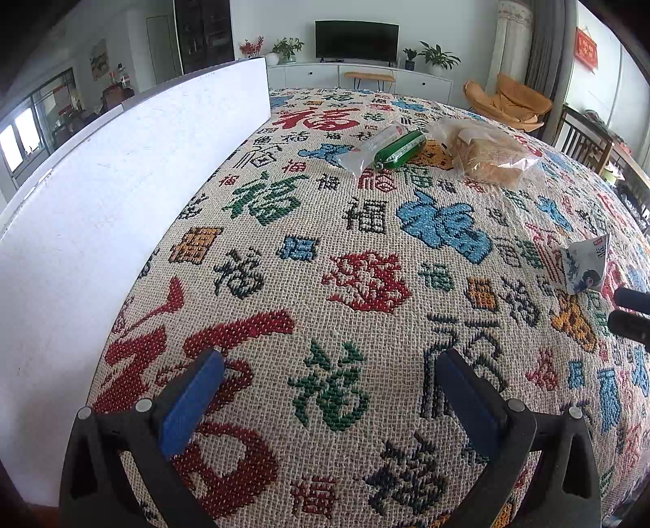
depth reading for the point at <128, 305>:
13 cm
farther from viewpoint the point at <327, 250> vs the point at <357, 356>:
the point at <327, 250>
viewer distance to the point at <251, 190>:
19 cm
the point at <314, 135> depth value:
26 cm
